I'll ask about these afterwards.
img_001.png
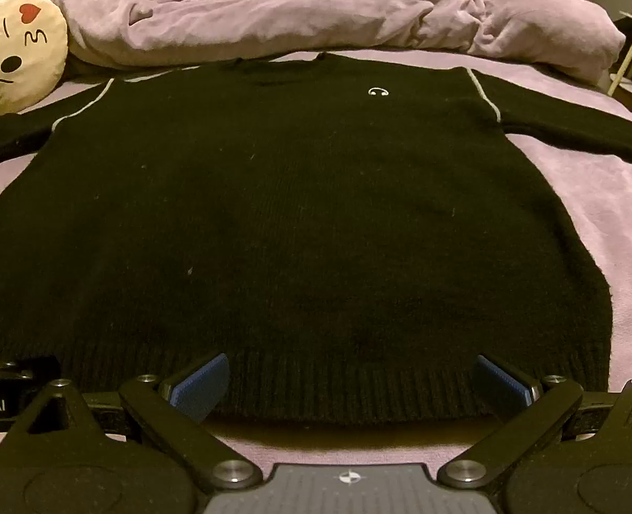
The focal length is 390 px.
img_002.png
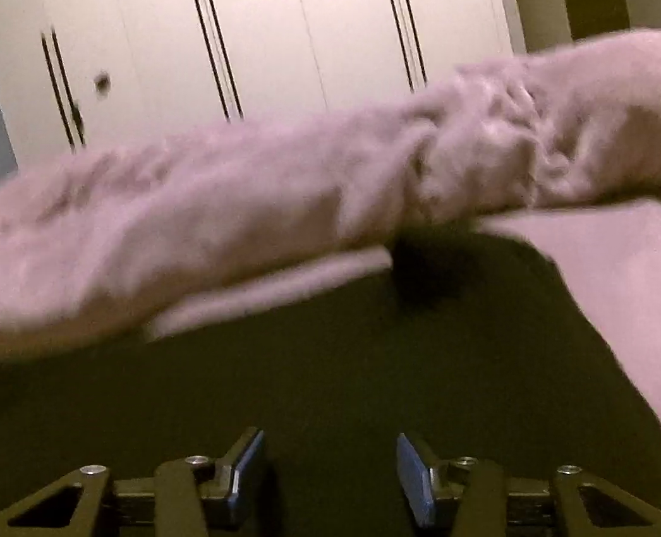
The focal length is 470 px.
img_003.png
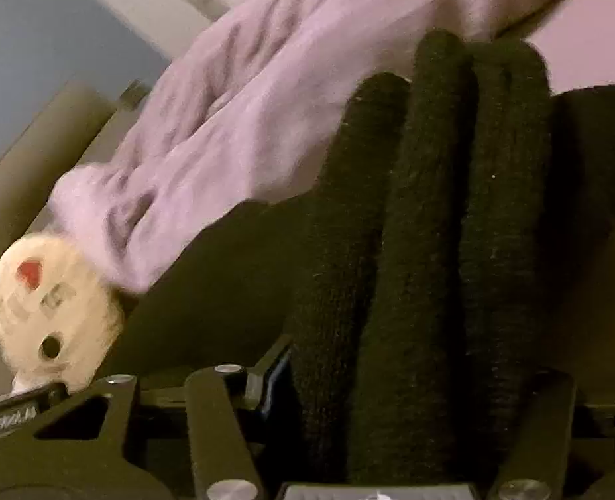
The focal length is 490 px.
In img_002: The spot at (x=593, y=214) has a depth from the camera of 42 cm.
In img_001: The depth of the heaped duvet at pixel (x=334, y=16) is 66 cm.
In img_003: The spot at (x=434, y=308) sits 8 cm from the camera.
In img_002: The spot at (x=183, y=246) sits 45 cm from the camera.
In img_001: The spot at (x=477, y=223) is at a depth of 29 cm.
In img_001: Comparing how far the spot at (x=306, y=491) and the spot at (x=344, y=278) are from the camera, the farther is the spot at (x=344, y=278).
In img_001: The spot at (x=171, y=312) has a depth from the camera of 24 cm.
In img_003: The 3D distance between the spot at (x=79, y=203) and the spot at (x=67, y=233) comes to 10 cm.
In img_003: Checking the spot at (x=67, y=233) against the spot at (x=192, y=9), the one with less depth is the spot at (x=67, y=233).
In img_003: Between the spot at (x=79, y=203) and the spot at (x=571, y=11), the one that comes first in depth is the spot at (x=571, y=11).
